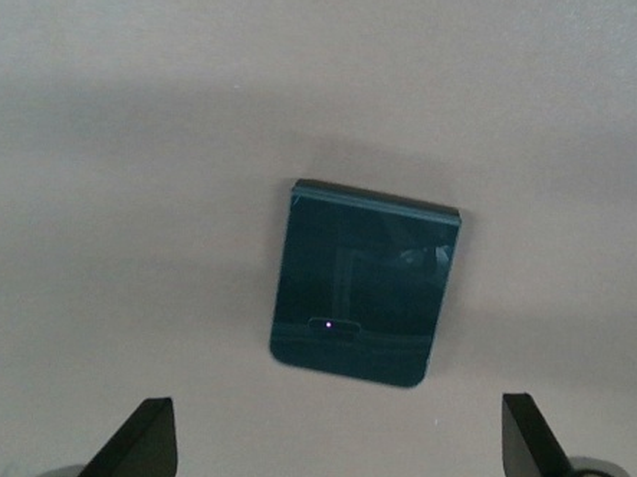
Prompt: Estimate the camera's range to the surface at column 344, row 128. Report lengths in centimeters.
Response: Around 23.2 centimeters.

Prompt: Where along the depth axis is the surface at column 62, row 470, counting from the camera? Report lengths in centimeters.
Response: Around 30.3 centimeters.

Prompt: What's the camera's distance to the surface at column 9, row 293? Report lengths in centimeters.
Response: Around 28.3 centimeters.

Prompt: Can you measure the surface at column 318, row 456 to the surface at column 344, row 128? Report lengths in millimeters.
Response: Around 164 millimeters.

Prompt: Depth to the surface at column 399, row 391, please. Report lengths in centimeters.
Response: Around 26.7 centimeters.

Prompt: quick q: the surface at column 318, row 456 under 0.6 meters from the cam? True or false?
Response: True.

